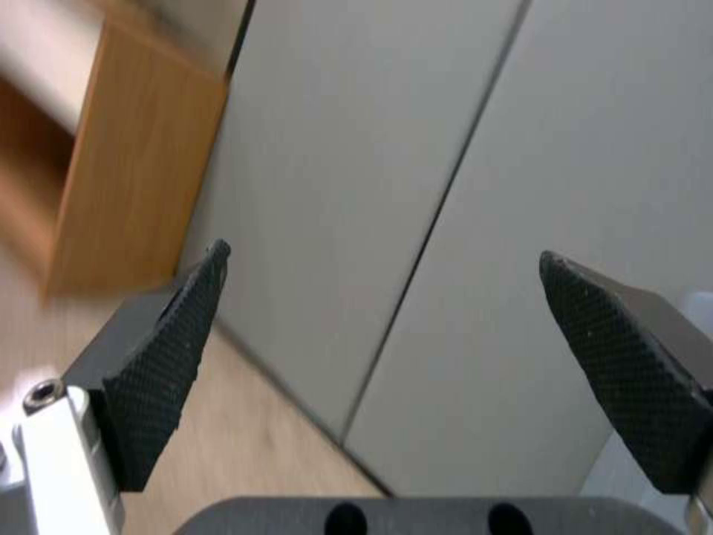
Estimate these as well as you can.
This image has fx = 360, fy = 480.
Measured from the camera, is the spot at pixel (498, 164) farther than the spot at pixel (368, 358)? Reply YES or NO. NO
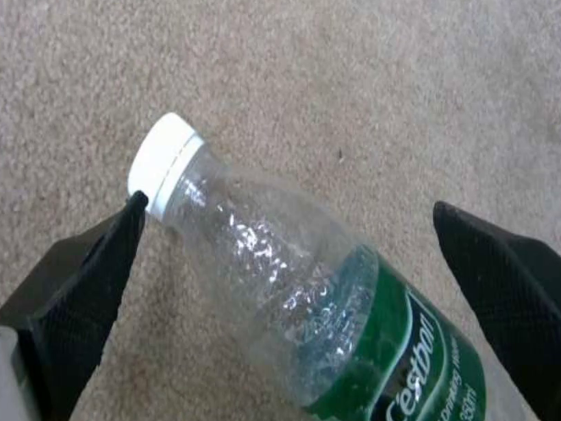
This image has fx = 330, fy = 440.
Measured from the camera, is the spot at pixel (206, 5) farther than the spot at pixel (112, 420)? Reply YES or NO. YES
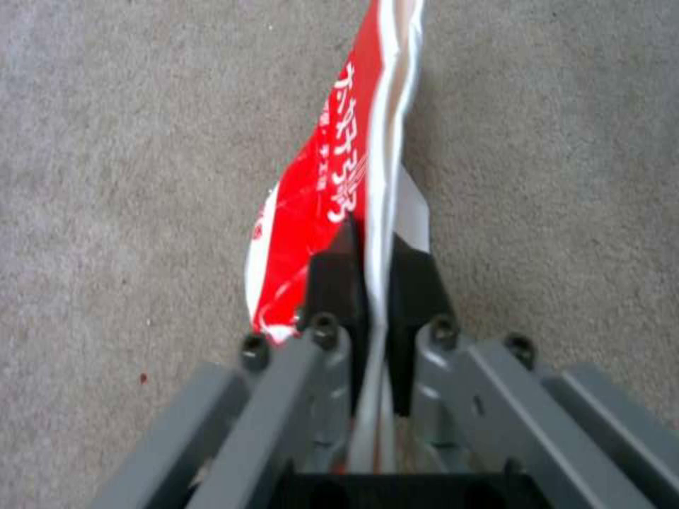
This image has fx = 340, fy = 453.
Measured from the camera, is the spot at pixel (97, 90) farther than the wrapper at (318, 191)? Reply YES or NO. YES
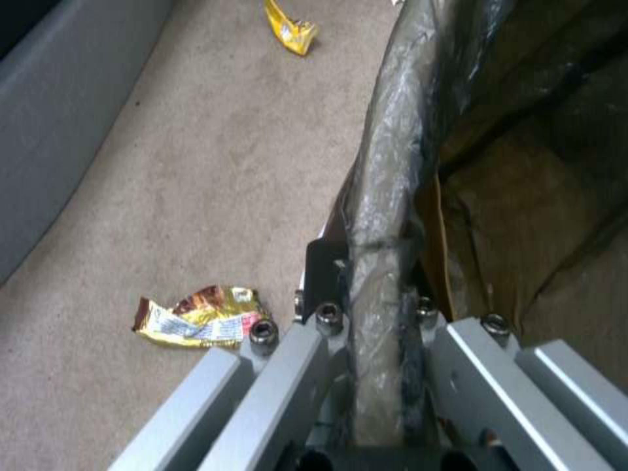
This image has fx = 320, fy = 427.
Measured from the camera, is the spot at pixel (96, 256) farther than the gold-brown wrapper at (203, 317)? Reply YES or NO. YES
